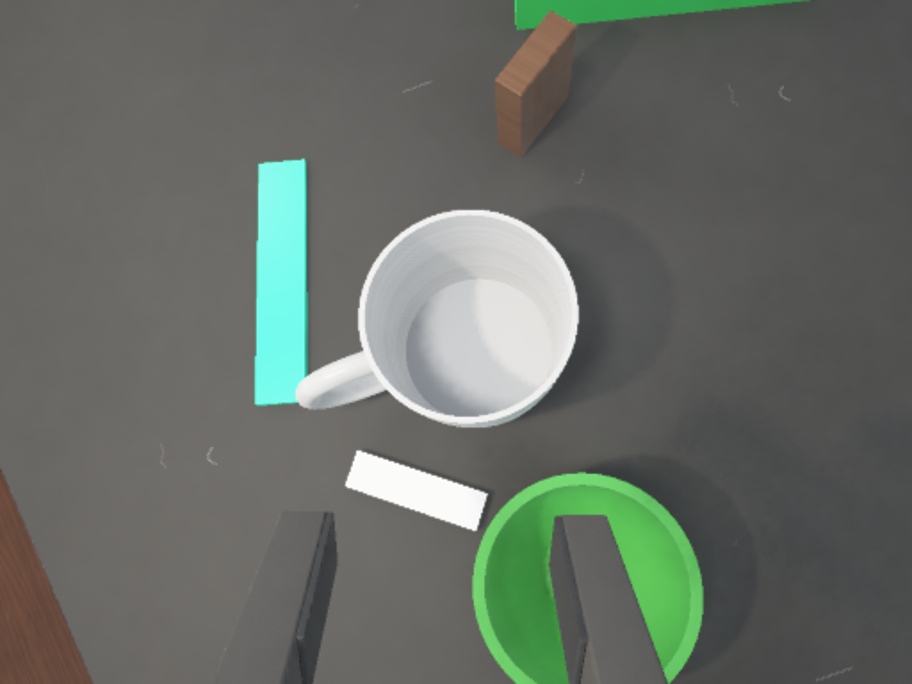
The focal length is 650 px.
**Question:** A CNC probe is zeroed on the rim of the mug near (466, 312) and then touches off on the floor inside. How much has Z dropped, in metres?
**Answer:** 0.071

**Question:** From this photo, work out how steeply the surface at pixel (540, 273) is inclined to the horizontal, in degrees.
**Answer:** 87

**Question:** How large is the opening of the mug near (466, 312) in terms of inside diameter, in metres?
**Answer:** 0.080

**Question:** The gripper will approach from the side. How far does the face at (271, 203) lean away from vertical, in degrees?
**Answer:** 90

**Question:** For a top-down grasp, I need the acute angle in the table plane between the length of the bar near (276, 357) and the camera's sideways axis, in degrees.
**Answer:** 87

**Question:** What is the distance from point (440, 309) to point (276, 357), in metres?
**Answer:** 0.086

